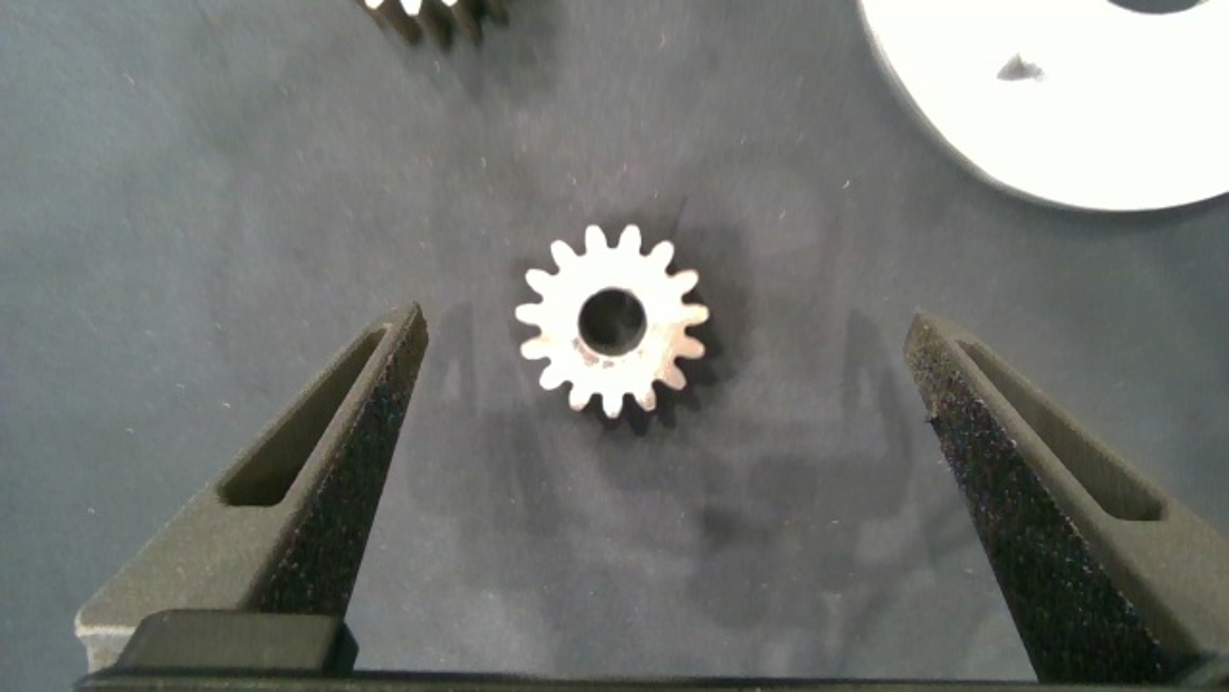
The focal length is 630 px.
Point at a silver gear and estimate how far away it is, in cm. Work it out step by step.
Pixel: (603, 373)
Opposite edges: (554, 388), (672, 252)
Apparent size = sqrt((672 - 554)^2 + (388 - 252)^2) = 180 px
Real size: about 4.0 cm
Depth = focal length * real size / apparent size = 630 * 4.0 / 180 = 14.0 cm
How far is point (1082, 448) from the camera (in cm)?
9.0
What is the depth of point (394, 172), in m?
0.155
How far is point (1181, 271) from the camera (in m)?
0.163
